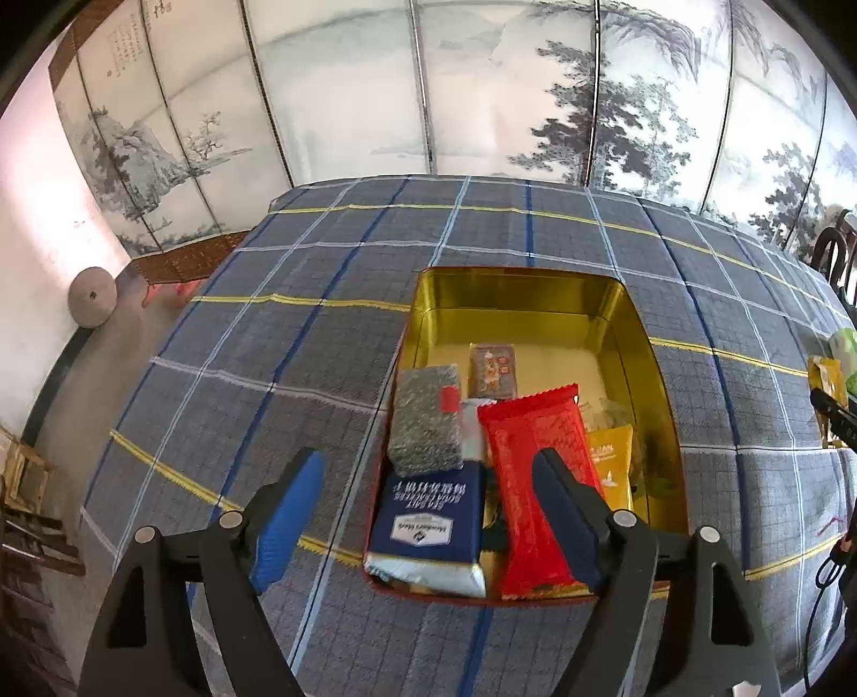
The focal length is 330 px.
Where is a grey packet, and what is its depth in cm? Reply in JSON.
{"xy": [426, 419], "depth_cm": 16.7}
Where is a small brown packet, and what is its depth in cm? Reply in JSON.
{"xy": [493, 370], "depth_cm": 22.7}
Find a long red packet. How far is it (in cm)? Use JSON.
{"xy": [519, 478], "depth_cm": 15.5}
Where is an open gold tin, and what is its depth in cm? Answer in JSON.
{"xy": [515, 301], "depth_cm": 27.8}
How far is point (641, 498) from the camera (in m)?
0.178
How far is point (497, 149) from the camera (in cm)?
82.8
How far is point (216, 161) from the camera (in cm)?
90.1
